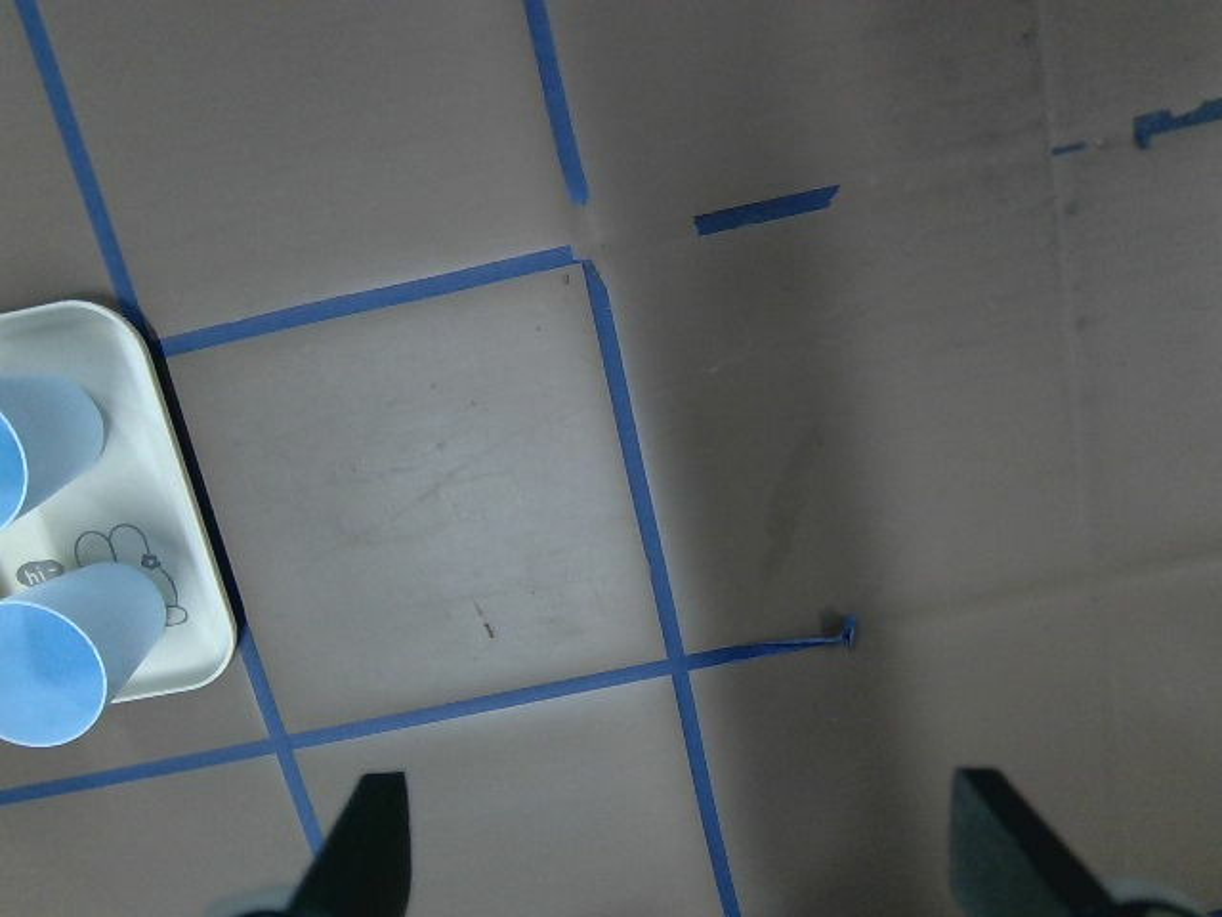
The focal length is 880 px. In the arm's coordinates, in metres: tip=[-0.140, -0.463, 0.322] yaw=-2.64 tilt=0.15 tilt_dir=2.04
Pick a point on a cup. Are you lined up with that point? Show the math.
Cup: at (79, 631)
Where the gripper would land: (641, 419)
Gap right in the image ≈ -0.265 m
Gap up in the image ≈ -0.083 m
Image right, in the arm's axes = (cos(yaw), sin(yaw)) = (cos(-2.64), sin(-2.64)) = (-0.877, -0.481)
Image up, in the arm's axes = (-sin(yaw), cos(yaw)) = (0.481, -0.877)
Move = gap right * image right + gap up * image up = -0.265 * (-0.877, -0.481) + (-0.083) * (0.481, -0.877) = (0.192, 0.200) m
New position = tip + move = (-0.140, -0.463) + (0.192, 0.200) = (0.052, -0.263) m
Distance to move = sqrt(0.192^2 + 0.200^2) = 0.277 m
Lined up (within 0.02 m)? 0.277 >= 0.02, so no
